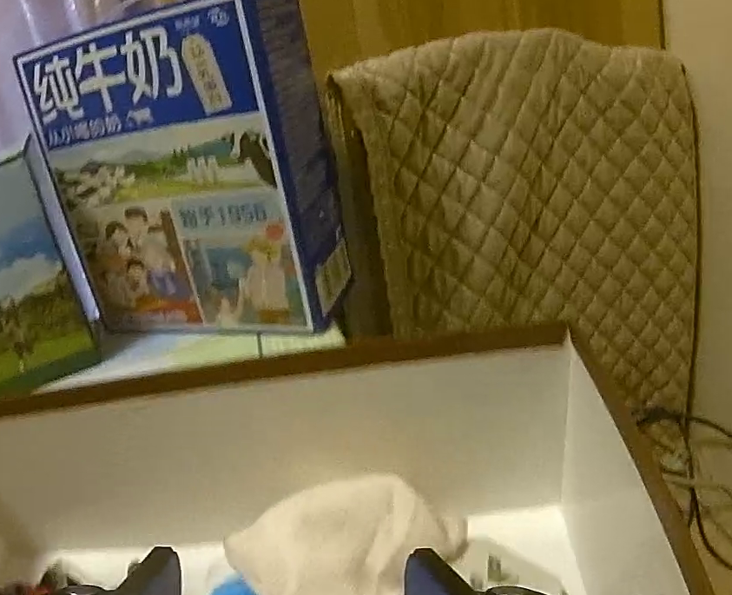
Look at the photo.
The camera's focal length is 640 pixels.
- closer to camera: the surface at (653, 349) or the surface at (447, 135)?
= surface at (447, 135)
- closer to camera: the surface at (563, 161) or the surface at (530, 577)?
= surface at (530, 577)
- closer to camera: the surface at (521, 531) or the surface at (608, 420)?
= surface at (608, 420)
